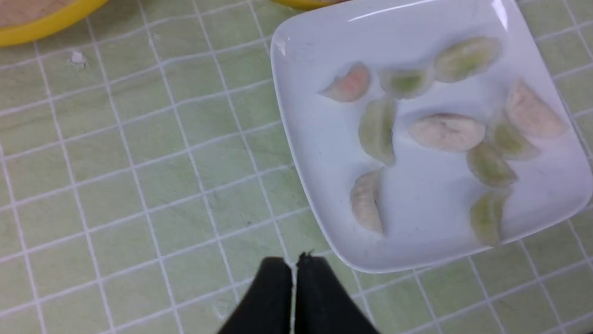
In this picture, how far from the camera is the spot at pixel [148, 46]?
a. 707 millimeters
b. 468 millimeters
b

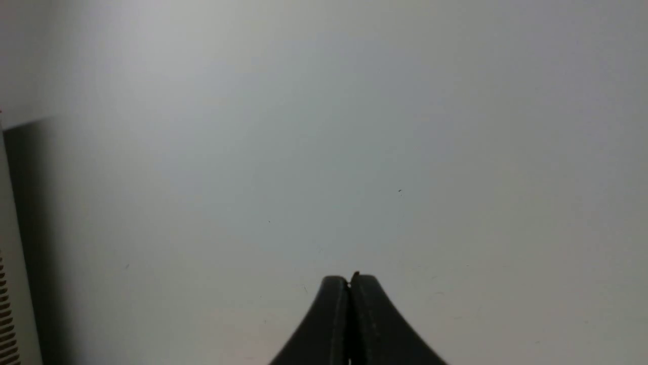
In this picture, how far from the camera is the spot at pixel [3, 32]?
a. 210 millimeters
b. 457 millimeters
b

